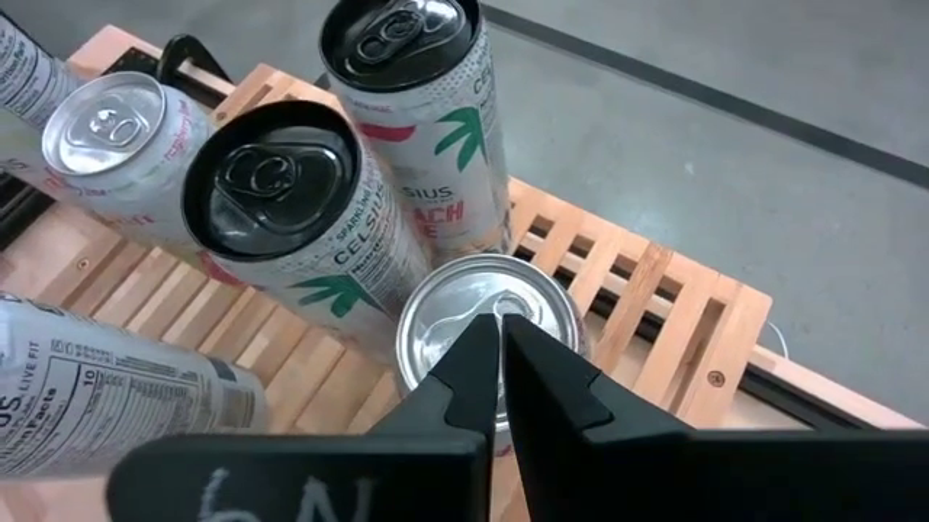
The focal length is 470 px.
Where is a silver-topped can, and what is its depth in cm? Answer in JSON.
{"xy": [127, 129], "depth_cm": 19.3}
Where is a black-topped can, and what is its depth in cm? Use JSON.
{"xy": [295, 222], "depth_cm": 12.8}
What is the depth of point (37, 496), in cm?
42.5
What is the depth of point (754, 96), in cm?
149.1
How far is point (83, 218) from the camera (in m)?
0.548
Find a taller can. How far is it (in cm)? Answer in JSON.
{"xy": [404, 48], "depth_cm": 14.9}
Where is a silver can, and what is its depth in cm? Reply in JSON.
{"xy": [488, 283], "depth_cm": 14.5}
